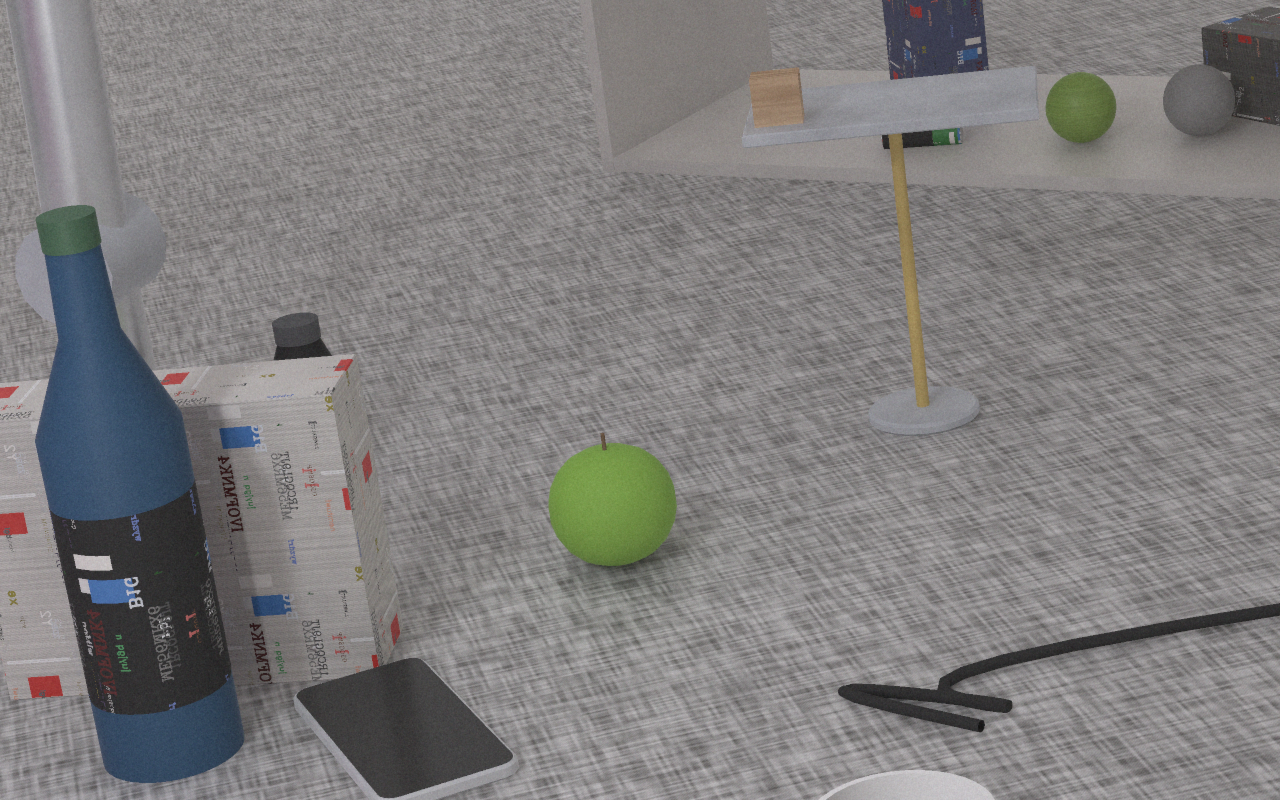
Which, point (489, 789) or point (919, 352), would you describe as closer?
point (489, 789)

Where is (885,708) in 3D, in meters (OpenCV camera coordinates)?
(0.126, 0.158, 1.538)

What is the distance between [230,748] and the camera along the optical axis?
1590mm

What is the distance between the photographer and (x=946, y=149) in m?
2.462

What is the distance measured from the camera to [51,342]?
2.323m

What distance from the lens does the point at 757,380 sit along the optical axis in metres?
2.034

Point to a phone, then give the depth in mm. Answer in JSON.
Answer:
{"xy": [405, 733], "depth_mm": 1572}

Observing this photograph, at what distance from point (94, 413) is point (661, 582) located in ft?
1.235

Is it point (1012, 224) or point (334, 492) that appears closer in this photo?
point (334, 492)

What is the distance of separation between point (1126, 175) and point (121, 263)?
2.749ft

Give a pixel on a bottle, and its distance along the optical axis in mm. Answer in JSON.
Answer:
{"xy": [129, 531], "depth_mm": 1526}

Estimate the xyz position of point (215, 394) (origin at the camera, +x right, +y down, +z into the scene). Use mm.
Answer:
(-230, -3, 1629)

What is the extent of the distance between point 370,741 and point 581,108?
130.6cm

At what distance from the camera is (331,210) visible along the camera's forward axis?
8.445 feet

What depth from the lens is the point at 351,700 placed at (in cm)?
161.9

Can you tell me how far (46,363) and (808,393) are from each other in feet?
2.056

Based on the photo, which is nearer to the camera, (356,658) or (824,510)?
(356,658)

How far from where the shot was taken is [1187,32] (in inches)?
108.85

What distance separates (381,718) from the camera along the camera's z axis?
1593 mm
